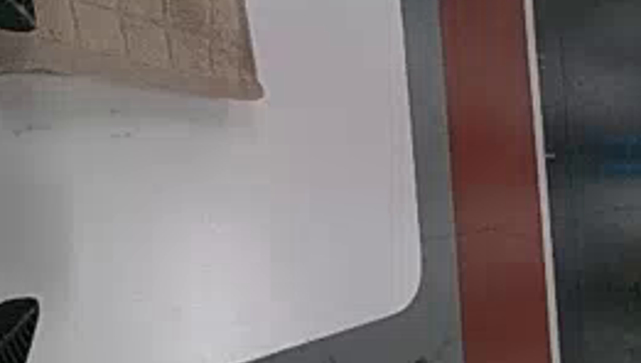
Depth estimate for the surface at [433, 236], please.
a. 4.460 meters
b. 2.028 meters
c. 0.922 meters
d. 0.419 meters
b

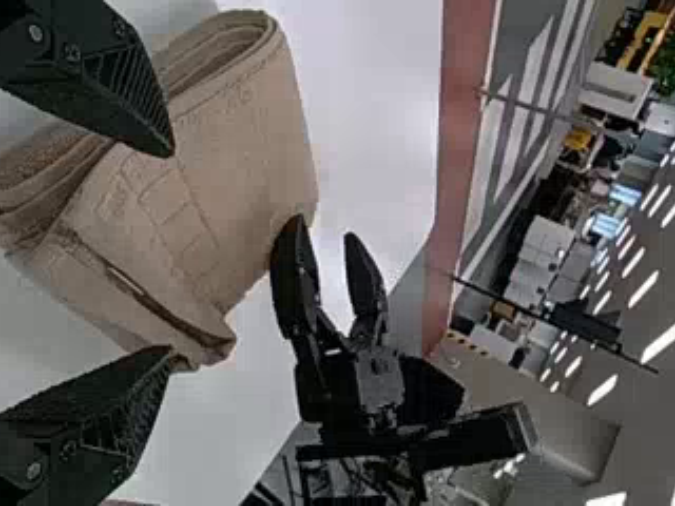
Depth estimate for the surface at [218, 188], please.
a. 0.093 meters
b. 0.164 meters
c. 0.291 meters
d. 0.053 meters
c

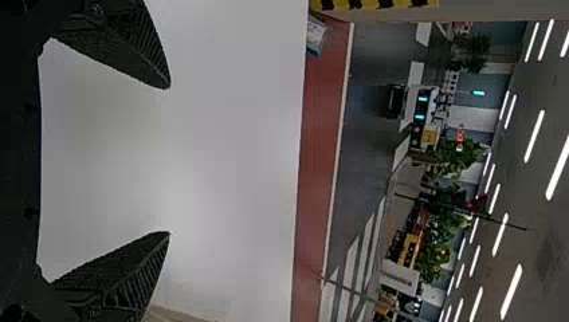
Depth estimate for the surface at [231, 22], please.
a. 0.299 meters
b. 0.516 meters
a

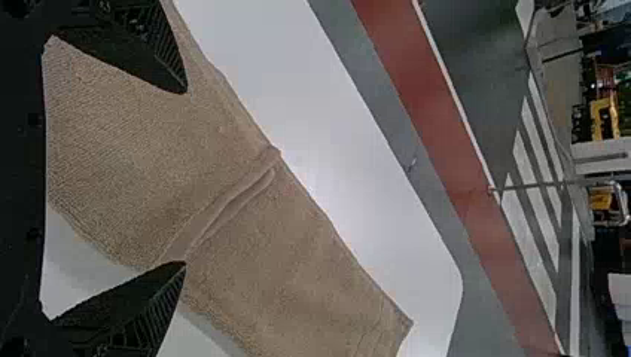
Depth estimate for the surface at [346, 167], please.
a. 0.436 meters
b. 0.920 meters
a

